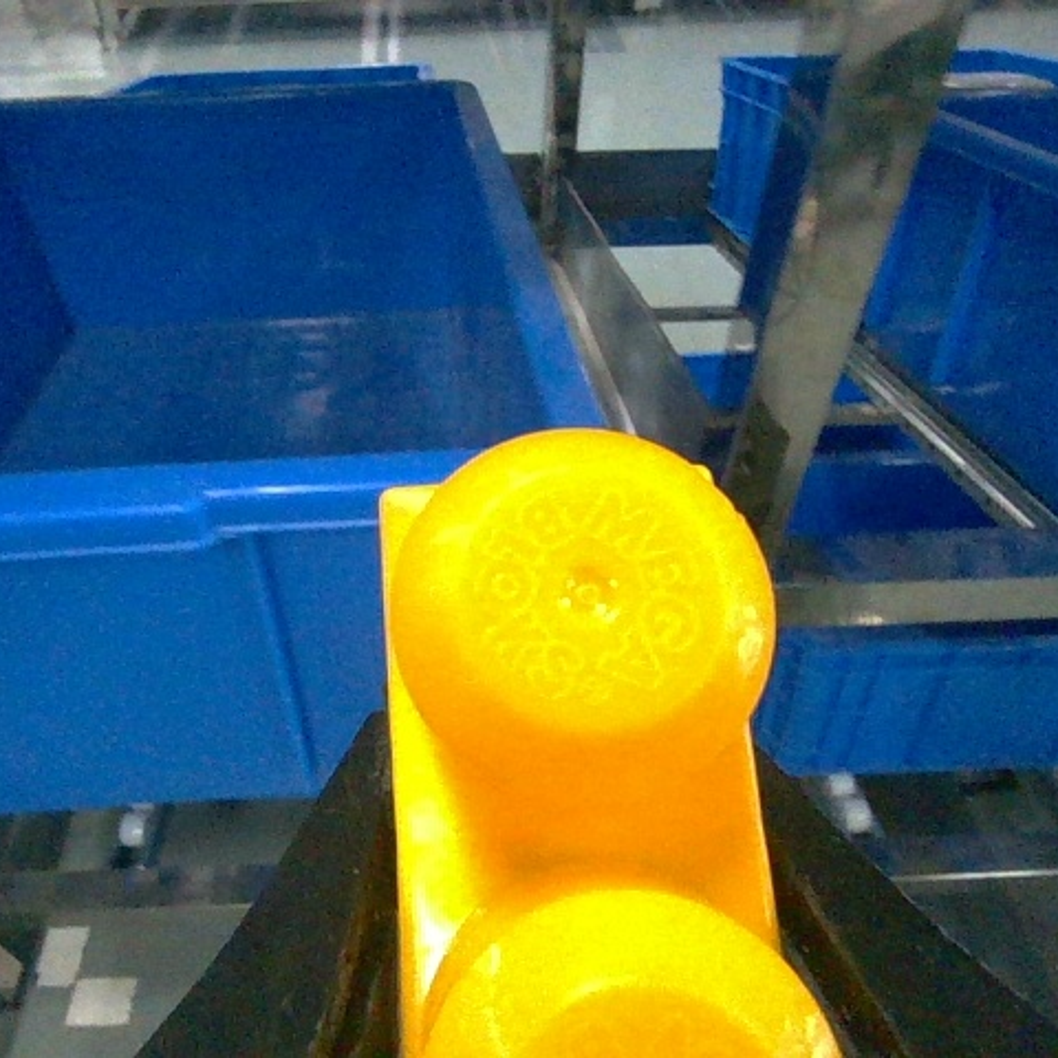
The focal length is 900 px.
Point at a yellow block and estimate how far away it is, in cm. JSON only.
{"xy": [587, 750], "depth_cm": 6.3}
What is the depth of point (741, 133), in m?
0.963
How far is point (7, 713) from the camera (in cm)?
31.7
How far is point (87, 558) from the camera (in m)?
0.266
